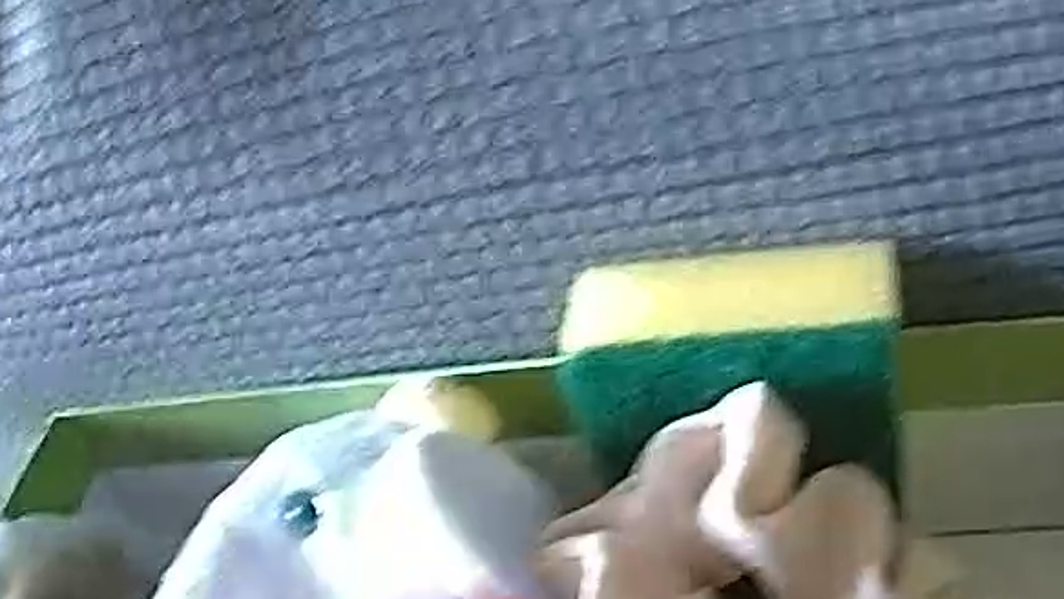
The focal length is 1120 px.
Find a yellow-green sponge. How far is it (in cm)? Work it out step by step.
Location: (659, 344)
Opposite edges: (560, 362), (893, 366)
Apparent span = sqrt((893 - 560)^2 + (366 - 362)^2) = 333 px
True span ≈ 6.1 cm
Depth = focal length * true span / apparent span = 1120 * 6.1 / 333 = 20.5 cm
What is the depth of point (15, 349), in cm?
27.4
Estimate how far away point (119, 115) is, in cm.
22.8
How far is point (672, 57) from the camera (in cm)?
20.1
